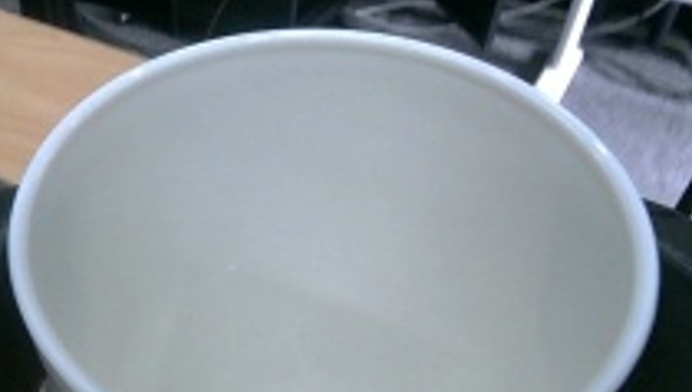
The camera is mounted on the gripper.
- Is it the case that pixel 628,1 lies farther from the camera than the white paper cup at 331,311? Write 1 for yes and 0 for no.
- 1
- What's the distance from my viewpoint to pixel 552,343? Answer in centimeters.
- 9.5 centimeters.
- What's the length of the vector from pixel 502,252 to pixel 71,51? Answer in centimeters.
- 44.8 centimeters.
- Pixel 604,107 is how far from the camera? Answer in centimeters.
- 171.9 centimeters.
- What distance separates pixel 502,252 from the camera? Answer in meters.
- 0.104 meters.
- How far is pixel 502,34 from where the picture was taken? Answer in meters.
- 1.945 meters.
